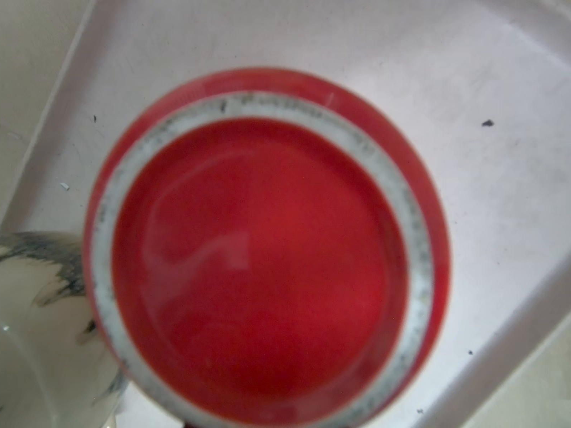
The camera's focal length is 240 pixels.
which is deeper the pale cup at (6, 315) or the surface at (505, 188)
The surface at (505, 188)
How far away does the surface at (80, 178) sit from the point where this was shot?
13.2 centimeters
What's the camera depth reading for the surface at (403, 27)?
11.8 centimeters
